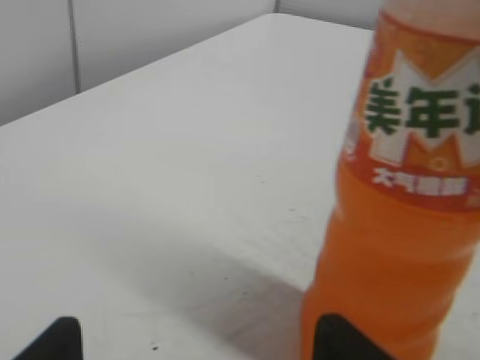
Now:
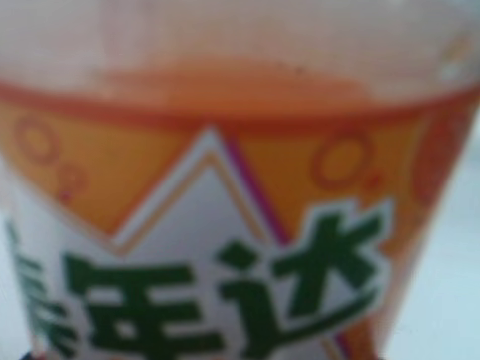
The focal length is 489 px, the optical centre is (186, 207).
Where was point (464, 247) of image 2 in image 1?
out of view
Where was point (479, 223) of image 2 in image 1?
out of view
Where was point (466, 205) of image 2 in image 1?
out of view
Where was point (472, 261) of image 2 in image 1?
out of view
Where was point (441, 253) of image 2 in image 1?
out of view
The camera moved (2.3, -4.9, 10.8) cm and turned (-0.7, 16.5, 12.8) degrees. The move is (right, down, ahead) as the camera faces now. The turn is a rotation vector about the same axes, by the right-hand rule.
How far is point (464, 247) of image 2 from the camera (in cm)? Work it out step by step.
Same point in image 1: out of view, so can't triangulate
Depth by eye ≈ 26.6 cm
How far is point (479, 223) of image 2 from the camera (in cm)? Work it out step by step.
Same point in image 1: out of view, so can't triangulate
Depth by eye ≈ 28.3 cm
